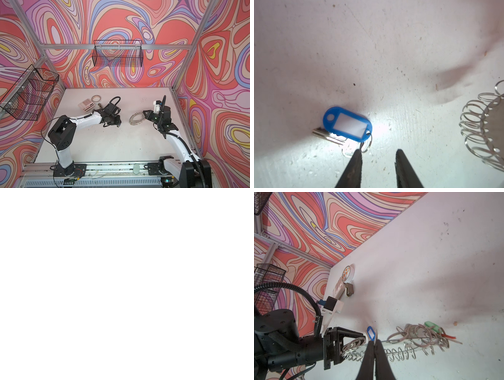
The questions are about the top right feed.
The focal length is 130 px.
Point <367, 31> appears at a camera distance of 4.6 in.
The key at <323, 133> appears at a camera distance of 4.7 in.
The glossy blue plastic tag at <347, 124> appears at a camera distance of 4.9 in.
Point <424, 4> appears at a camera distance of 5.3 in.
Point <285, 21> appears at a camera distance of 3.6 in.
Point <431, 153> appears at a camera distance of 7.3 in.
